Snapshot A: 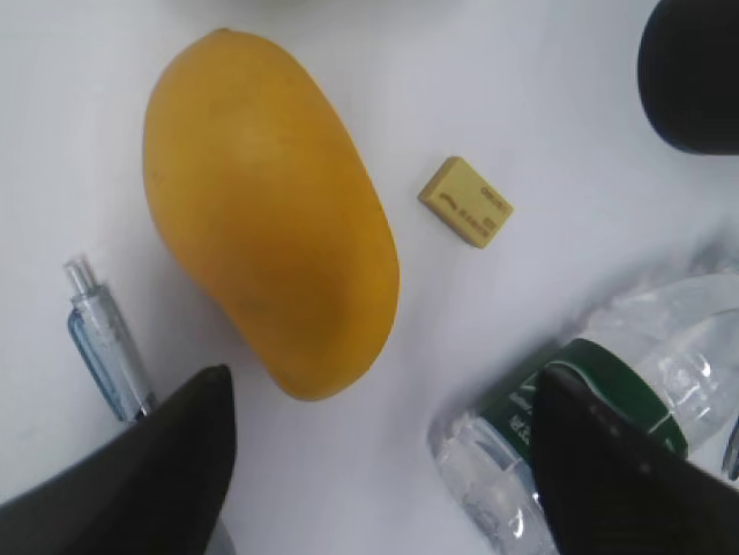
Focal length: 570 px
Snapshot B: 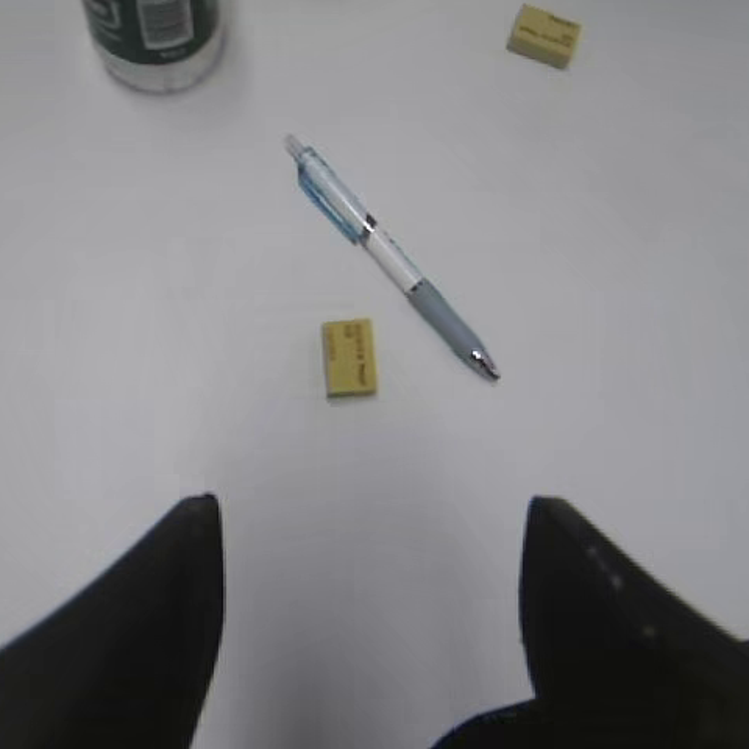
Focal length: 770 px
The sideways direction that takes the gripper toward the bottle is left.
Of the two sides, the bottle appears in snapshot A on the right.
